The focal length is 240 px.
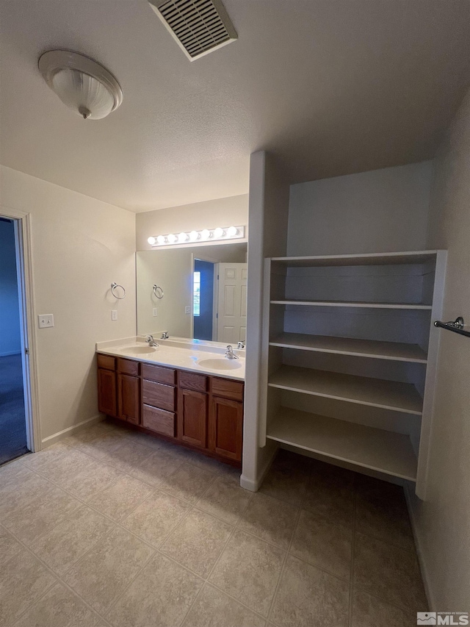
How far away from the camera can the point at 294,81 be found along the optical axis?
105 centimetres

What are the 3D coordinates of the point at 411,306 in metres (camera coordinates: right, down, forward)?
(0.97, -0.04, 1.31)

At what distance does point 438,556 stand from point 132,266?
328cm

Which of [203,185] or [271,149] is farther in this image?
[203,185]

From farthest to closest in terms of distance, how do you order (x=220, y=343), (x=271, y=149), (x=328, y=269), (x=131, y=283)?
(x=131, y=283), (x=220, y=343), (x=328, y=269), (x=271, y=149)

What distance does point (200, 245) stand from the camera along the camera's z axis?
246cm

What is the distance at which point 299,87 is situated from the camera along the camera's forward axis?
108 cm

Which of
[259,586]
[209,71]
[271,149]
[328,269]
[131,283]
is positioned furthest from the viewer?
[131,283]

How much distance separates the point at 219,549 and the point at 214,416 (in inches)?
30.4

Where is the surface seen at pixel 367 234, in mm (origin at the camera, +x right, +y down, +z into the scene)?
(1027, -614, 1848)

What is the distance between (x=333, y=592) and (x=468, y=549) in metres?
0.75

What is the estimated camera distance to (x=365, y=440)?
5.64 ft

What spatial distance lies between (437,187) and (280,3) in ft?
4.48

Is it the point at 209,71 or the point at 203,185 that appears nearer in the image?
the point at 209,71

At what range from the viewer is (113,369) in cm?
247

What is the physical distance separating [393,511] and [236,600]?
3.88ft

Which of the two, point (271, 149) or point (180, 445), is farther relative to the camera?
point (180, 445)

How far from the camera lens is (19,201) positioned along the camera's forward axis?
6.31 ft

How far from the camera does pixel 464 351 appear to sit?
964 mm

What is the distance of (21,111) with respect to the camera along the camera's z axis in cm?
125

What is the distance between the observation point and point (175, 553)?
134cm

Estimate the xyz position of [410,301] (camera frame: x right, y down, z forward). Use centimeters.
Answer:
(126, -9, 171)

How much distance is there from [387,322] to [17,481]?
304 cm
